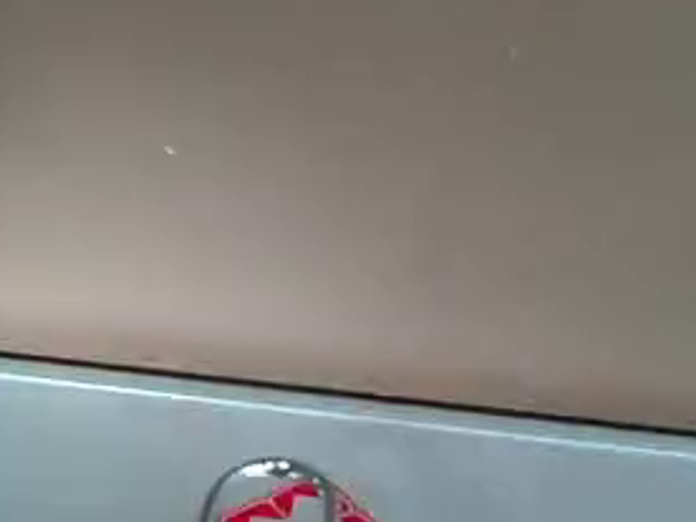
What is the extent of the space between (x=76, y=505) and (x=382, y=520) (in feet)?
0.207

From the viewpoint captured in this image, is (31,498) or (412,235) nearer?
(31,498)

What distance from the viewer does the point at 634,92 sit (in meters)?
0.201

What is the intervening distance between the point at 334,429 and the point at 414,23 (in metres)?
0.091

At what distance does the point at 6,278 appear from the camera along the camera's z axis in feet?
0.783

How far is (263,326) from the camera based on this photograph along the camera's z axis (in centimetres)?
23.7

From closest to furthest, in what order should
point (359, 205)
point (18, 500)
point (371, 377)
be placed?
point (18, 500)
point (359, 205)
point (371, 377)

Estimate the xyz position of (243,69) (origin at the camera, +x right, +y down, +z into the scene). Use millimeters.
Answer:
(-22, -40, 207)

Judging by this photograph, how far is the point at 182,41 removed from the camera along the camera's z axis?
0.206 meters

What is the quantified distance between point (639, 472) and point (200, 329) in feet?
0.352

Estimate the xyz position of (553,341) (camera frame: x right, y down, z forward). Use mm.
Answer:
(48, 19, 230)

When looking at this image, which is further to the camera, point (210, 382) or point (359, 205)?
point (210, 382)

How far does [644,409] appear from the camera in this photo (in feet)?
0.775

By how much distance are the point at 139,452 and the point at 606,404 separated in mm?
111

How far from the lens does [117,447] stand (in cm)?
21.4

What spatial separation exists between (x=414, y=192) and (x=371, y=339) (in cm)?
4.0

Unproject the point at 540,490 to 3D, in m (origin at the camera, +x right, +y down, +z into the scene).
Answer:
(0.041, 0.049, 0.210)

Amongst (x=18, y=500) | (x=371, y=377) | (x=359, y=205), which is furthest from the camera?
(x=371, y=377)

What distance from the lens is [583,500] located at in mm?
209

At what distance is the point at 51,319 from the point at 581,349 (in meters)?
0.130

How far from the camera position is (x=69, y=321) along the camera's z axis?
243 millimetres

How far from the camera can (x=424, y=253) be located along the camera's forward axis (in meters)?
0.223

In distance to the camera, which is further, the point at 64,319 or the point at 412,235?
the point at 64,319
